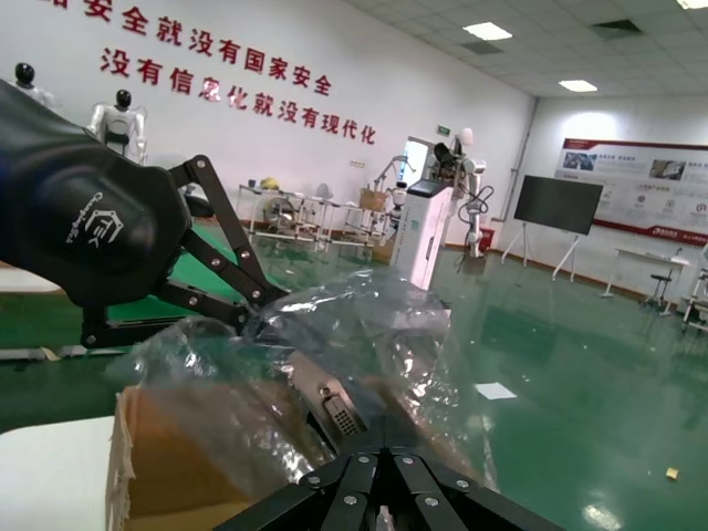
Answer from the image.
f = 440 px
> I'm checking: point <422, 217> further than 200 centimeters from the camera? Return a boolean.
True
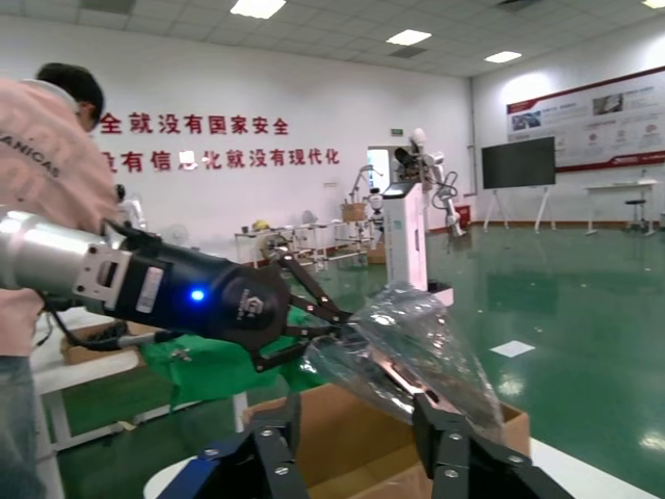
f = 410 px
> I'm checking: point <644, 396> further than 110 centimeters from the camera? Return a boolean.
True
